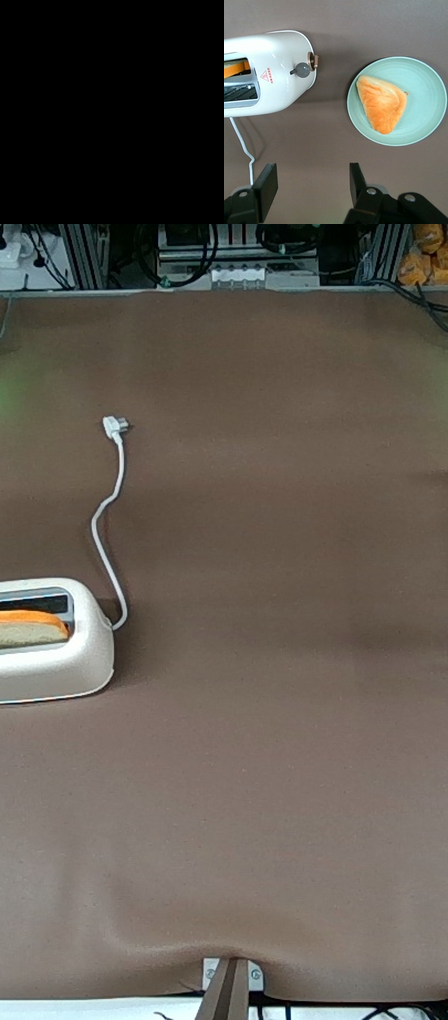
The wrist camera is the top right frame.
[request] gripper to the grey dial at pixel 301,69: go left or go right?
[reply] left
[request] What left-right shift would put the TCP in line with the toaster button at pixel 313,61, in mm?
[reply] left by 19 millimeters
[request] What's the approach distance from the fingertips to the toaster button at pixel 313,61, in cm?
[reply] around 27.1 centimeters
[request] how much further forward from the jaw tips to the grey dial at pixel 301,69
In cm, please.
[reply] around 17.5 centimeters
